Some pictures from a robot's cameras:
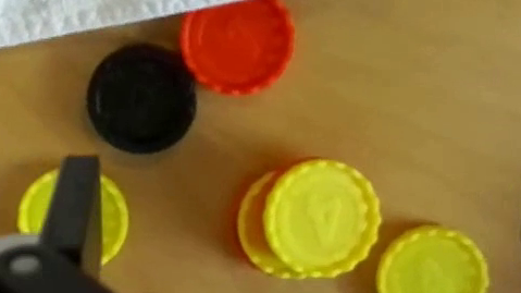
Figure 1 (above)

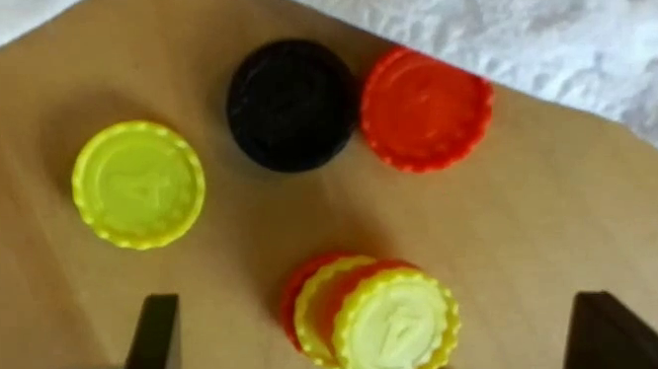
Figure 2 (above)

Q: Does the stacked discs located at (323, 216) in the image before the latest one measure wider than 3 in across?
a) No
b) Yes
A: a
